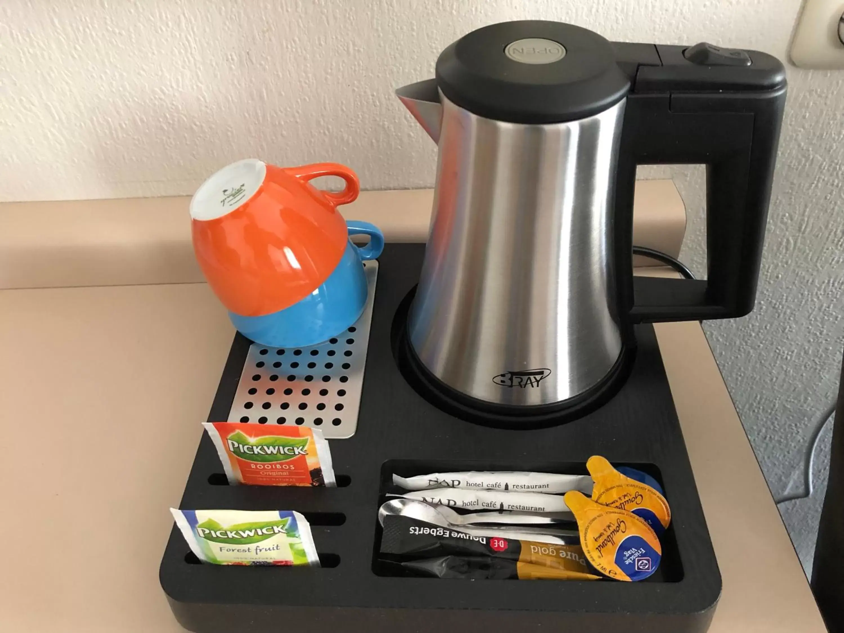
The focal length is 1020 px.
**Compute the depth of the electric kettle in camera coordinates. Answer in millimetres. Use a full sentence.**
The depth of the electric kettle is 460 mm.

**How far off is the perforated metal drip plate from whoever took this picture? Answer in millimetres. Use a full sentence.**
Seen from the camera, the perforated metal drip plate lies at a depth of 546 mm.

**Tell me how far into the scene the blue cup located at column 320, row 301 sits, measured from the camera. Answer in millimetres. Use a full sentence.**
The distance between the lens and the blue cup located at column 320, row 301 is 544 mm.

